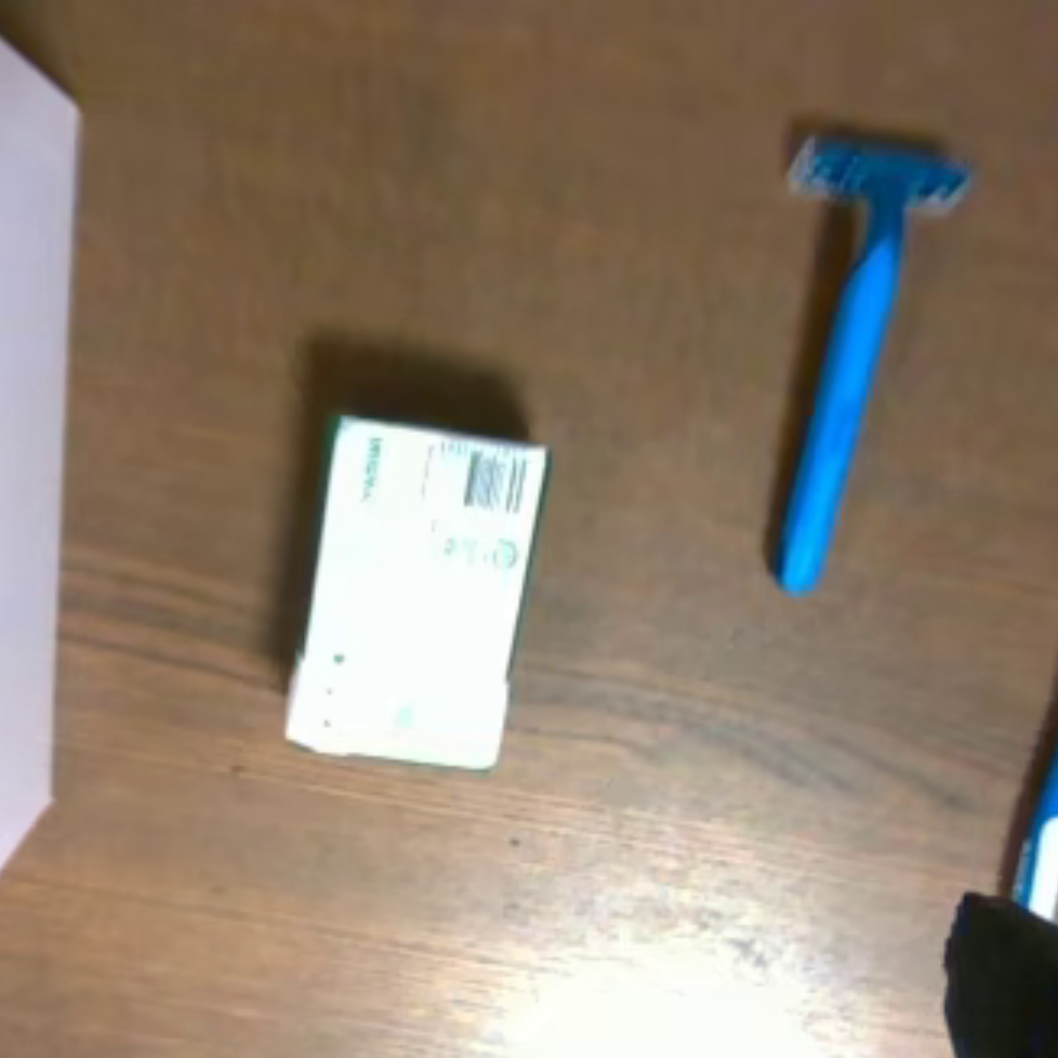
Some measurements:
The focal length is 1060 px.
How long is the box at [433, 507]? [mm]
84 mm
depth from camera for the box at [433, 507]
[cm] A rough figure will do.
26 cm
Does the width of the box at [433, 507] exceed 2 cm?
yes
